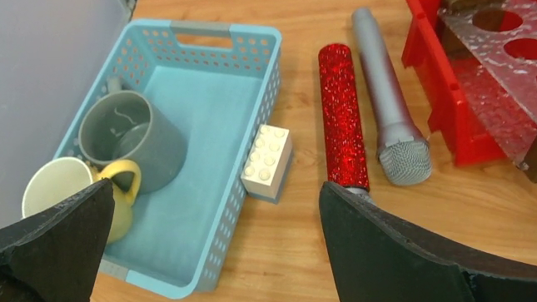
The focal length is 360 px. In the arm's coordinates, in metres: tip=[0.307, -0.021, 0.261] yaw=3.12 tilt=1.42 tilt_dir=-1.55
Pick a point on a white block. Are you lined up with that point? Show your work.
White block: at (270, 151)
Going straight down, the gripper lands at: (283, 285)
Gap right in the image: about 0.004 m
Gap up in the image: about 0.116 m
Image right, in the arm's axes = (cos(yaw), sin(yaw)) = (cos(3.12), sin(3.12)) = (-1.000, 0.022)
Image up, in the arm's axes = (-sin(yaw), cos(yaw)) = (-0.022, -1.000)
Move = gap right * image right + gap up * image up = 0.004 * (-1.000, 0.022) + 0.116 * (-0.022, -1.000) = (-0.007, -0.116) m
Target = tip + move = (0.307, -0.021) + (-0.007, -0.116) = (0.300, -0.137) m
Length of the move = sqrt((-0.007)^2 + (-0.116)^2) = 0.116 m
Lined up (within 0.02 m)? 0.116 >= 0.02, so no
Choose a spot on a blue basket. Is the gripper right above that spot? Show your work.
Blue basket: at (209, 85)
Going straight down, the gripper lands at: (283, 285)
Gap right in the image: about -0.077 m
Gap up in the image: about 0.258 m
Image right, in the arm's axes = (cos(yaw), sin(yaw)) = (cos(3.12), sin(3.12)) = (-1.000, 0.022)
Image up, in the arm's axes = (-sin(yaw), cos(yaw)) = (-0.022, -1.000)
Move = gap right * image right + gap up * image up = -0.077 * (-1.000, 0.022) + 0.258 * (-0.022, -1.000) = (0.071, -0.260) m
Target = tip + move = (0.307, -0.021) + (0.071, -0.260) = (0.378, -0.281) m
Length of the move = sqrt(0.071^2 + (-0.260)^2) = 0.270 m
Lined up (within 0.02 m)? 0.270 >= 0.02, so no
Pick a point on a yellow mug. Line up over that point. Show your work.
Yellow mug: at (67, 175)
Going straight down, the gripper lands at: (283, 285)
Gap right in the image: about -0.207 m
Gap up in the image: about 0.104 m
Image right, in the arm's axes = (cos(yaw), sin(yaw)) = (cos(3.12), sin(3.12)) = (-1.000, 0.022)
Image up, in the arm's axes = (-sin(yaw), cos(yaw)) = (-0.022, -1.000)
Move = gap right * image right + gap up * image up = -0.207 * (-1.000, 0.022) + 0.104 * (-0.022, -1.000) = (0.205, -0.109) m
Target = tip + move = (0.307, -0.021) + (0.205, -0.109) = (0.512, -0.130) m
Length of the move = sqrt(0.205^2 + (-0.109)^2) = 0.232 m
Lined up before the move (within 0.02 m)? 0.232 >= 0.02, so no
